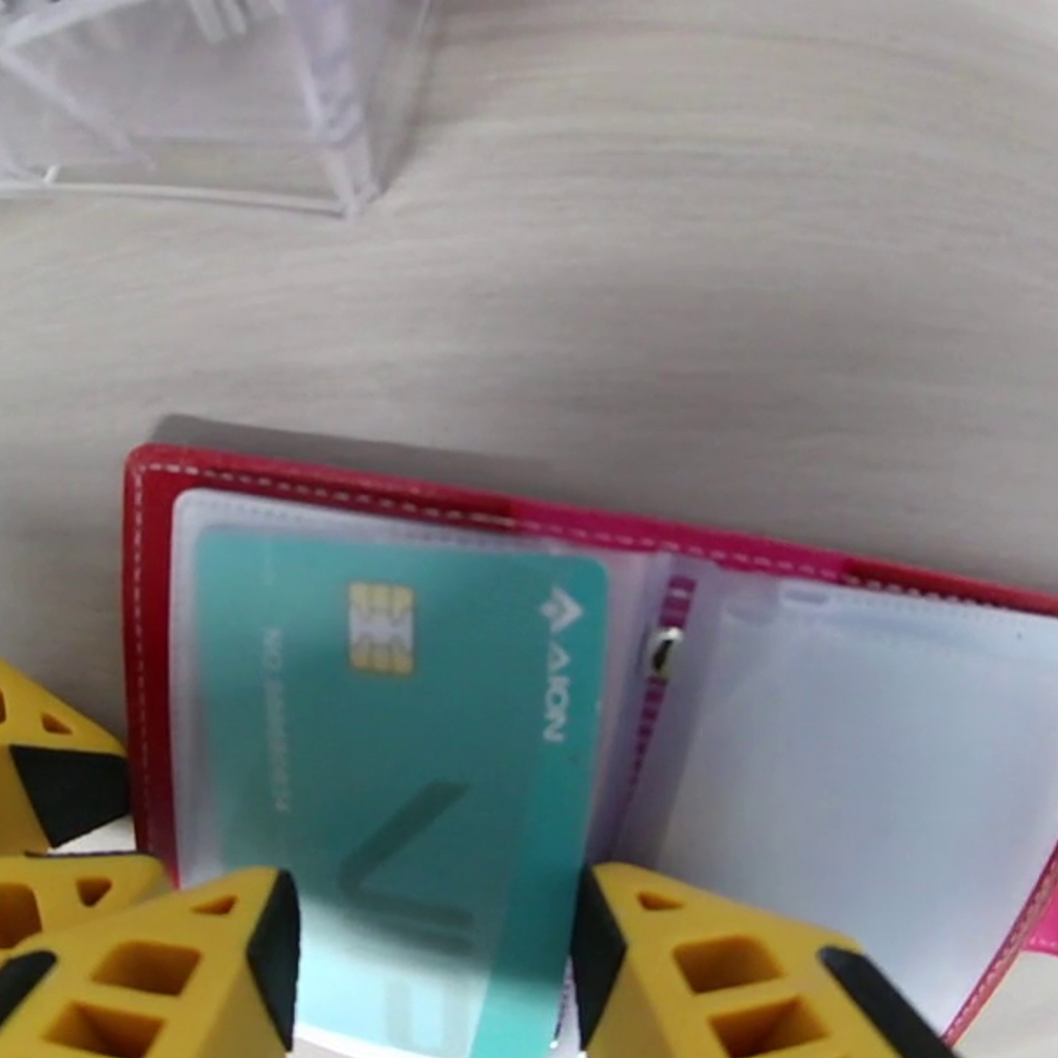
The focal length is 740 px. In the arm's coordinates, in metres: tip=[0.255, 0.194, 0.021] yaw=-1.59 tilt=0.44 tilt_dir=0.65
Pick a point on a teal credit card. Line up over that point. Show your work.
Teal credit card: at (400, 731)
Spot straight below the gripper: (462, 905)
Gap right in the image ≈ -0.007 m
Gap up in the image ≈ 0.026 m
Image right, in the arm's axes = (cos(yaw), sin(yaw)) = (cos(-1.59), sin(-1.59)) = (-0.019, -1.000)
Image up, in the arm's axes = (-sin(yaw), cos(yaw)) = (1.000, -0.019)
Move = gap right × image right + gap up × image up = -0.007 × (-0.019, -1.000) + 0.026 × (1.000, -0.019) = (0.026, 0.007) m
Target = tip + move = (0.255, 0.194) + (0.026, 0.007) = (0.281, 0.201) m
Length of the move = √(0.026² + 0.007²) = 0.027 m
Lined up already (within 0.02 m)? 0.027 ≥ 0.02, so no
